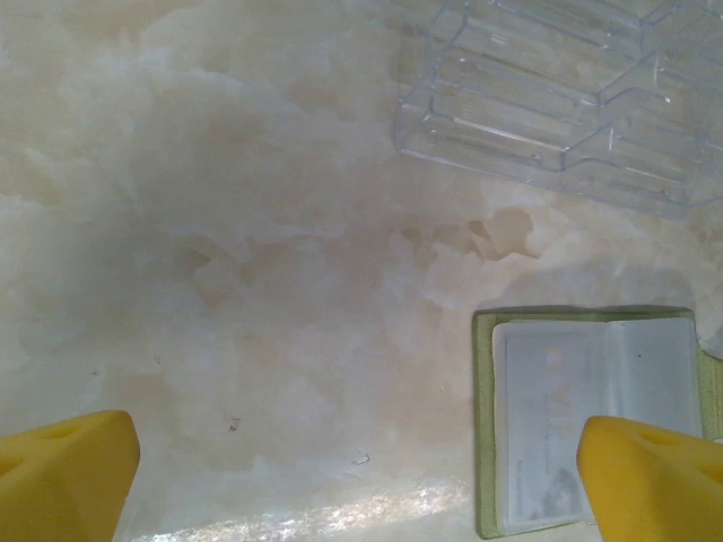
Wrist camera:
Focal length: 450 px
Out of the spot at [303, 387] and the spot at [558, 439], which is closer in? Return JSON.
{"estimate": "spot at [303, 387]"}
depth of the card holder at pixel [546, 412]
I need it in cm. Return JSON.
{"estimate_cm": 21.4}
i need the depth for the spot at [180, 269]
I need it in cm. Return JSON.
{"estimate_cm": 17.1}
